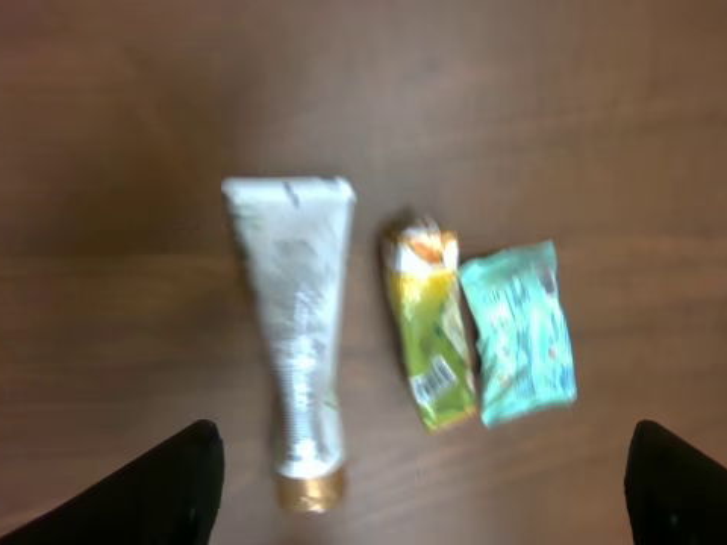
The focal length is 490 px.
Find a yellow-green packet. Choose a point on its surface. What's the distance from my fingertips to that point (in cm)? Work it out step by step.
Where the fingertips would meet: pixel (412, 448), depth ≈ 9.5 cm
Yellow-green packet: pixel (420, 255), depth ≈ 29.2 cm
Ahead = object depth - fingertip depth = 29.2 - 9.5 = 19.7 cm
Right of the fingertips ≈ 0.2 cm
Down from the fingertips ≈ -4.5 cm
Distance = sqrt(ahead^2 + right^2 + down^2) = sqrt(19.7^2 + 0.2^2 + (-4.5)^2) = 20.2 cm
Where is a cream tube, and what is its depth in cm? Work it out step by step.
Pixel: (291, 212)
Opposite edges: (289, 179), (289, 507)
Span in the image = 507 - 179 = 328 px
Actual span ≈ 21.0 cm
Distance from the camera = focal length * actual span / span in the image = 490 * 21.0 / 328 = 31.4 cm
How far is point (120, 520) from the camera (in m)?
0.063
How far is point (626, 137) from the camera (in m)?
0.373
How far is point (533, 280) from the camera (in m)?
0.351
